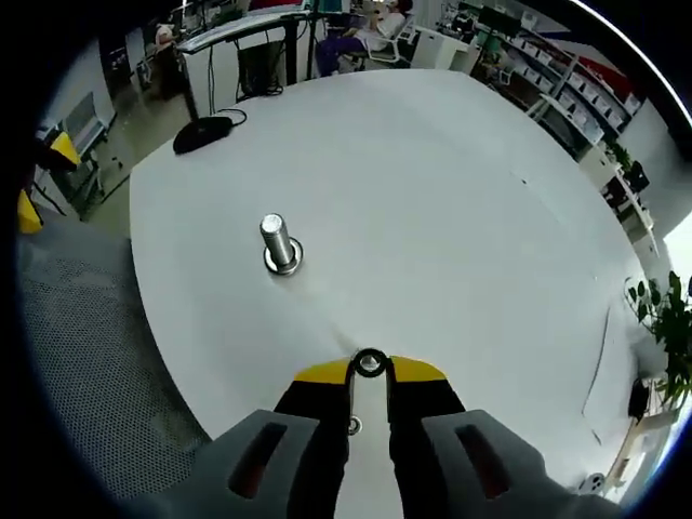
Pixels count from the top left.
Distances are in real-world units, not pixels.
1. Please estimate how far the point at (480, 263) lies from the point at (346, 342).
About 17.2 centimetres
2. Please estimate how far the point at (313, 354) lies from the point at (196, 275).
About 14.2 centimetres
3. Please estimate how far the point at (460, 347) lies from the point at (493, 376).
About 5.5 centimetres
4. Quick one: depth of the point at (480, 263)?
About 23.8 centimetres
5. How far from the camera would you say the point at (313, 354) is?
About 17.6 centimetres
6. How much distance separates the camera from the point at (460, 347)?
About 19.4 centimetres
